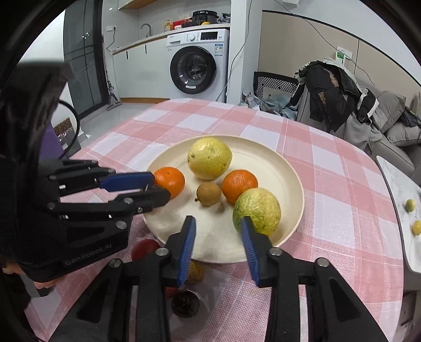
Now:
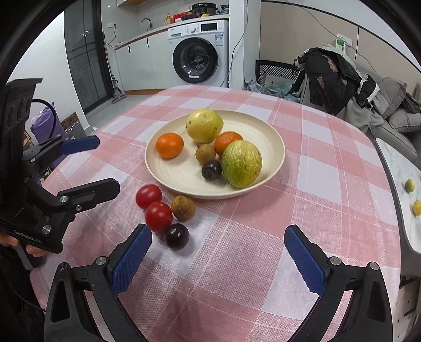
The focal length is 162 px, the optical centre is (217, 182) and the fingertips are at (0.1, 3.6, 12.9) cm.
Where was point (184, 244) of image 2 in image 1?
[194, 312]
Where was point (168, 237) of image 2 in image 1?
[175, 306]
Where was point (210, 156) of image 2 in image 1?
[215, 196]
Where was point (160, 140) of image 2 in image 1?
[157, 177]
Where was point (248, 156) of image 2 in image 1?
[268, 214]
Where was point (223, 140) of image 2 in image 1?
[234, 182]
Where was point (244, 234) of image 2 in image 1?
[259, 296]
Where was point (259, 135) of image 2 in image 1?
[271, 170]
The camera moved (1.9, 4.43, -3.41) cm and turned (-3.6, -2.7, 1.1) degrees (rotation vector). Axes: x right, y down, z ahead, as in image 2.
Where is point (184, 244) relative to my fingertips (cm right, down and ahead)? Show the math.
Match in image 1: (194, 312)
Lens distortion: too large to triangulate
Estimated depth ≈ 14.1 cm
Right of the camera ≈ -3.1 cm
Down from the camera ≈ 5.7 cm
From the fingertips = (right, down, depth) − fingertips = (-3.1, 5.7, 14.1) − (0.1, 3.6, 12.9) = (-3.2, 2.1, 1.2) cm
Between the fingers? no
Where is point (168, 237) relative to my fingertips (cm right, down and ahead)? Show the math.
Match in image 1: (175, 306)
Lens distortion: too large to triangulate
Estimated depth ≈ 13.8 cm
Right of the camera ≈ -4.6 cm
Down from the camera ≈ 5.0 cm
From the fingertips = (right, down, depth) − fingertips = (-4.6, 5.0, 13.8) − (0.1, 3.6, 12.9) = (-4.7, 1.4, 0.9) cm
Between the fingers? maybe
